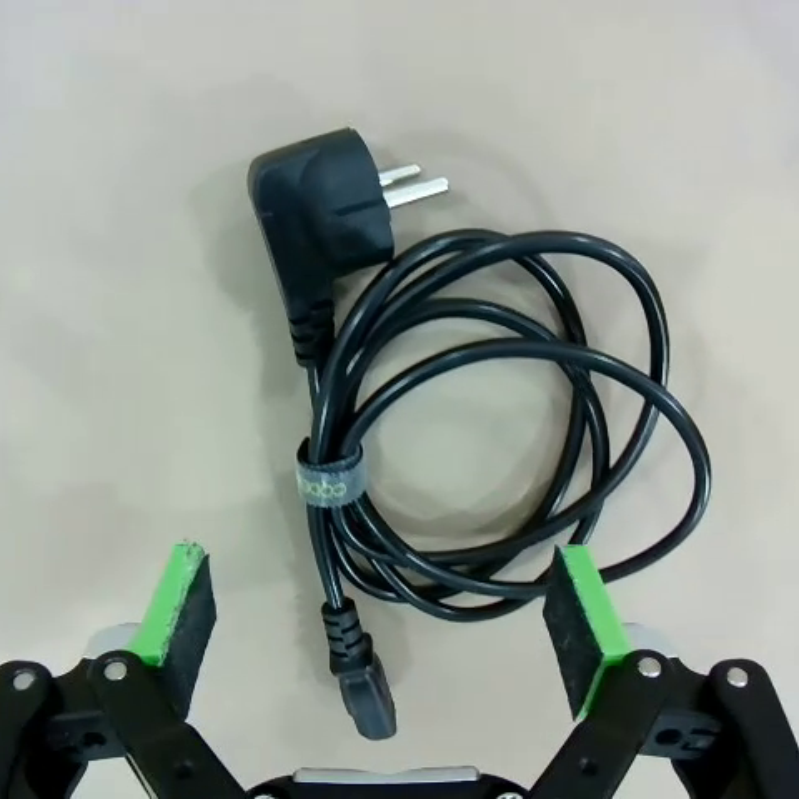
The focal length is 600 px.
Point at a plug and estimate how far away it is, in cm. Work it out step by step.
Pixel: (323, 200)
Edges: (248, 181), (367, 267)
Apparent span = √((367 − 248)² + (267 − 181)²) = 147 px
Real span ≈ 3.7 cm
Depth = focal length × real span ÷ apparent span = 600 × 3.7 ÷ 147 = 15.1 cm
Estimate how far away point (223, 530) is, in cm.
20.0
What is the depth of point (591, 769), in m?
0.071
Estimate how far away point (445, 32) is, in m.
0.150
